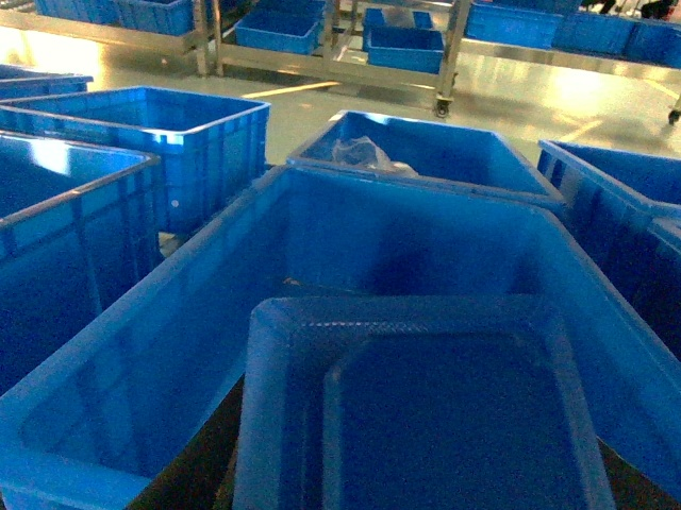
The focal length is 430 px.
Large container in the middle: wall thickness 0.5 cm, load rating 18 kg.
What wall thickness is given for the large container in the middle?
0.5 cm
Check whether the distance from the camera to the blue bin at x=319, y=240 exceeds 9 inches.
yes
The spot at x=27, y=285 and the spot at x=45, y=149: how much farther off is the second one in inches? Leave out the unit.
6.8
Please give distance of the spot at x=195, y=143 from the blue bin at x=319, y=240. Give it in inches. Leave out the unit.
10.0
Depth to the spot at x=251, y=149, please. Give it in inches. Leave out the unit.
34.8
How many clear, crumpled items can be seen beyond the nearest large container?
There is one clear, crumpled item there.
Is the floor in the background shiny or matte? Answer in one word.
Shiny
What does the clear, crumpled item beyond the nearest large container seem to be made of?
It seems to be made of thin, see-through plastic.
